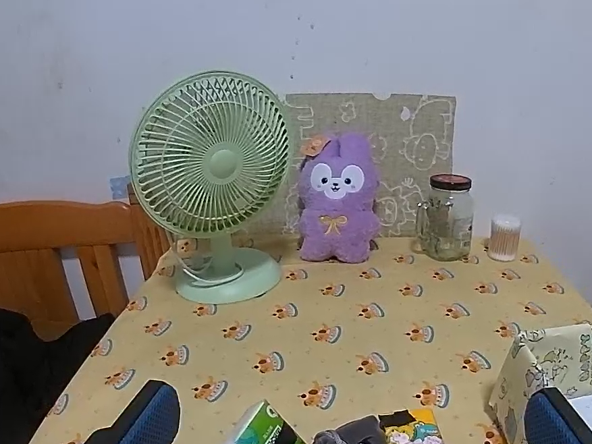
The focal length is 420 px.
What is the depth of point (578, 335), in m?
0.33
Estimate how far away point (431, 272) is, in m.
0.68
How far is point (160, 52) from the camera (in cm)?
64.2
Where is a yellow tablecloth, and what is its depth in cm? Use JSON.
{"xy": [346, 334], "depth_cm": 51.7}
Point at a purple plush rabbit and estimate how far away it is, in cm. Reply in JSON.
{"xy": [339, 209], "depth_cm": 68.3}
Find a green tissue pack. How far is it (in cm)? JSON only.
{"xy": [260, 435], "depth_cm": 28.4}
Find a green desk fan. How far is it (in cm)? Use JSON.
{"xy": [214, 185], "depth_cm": 47.6}
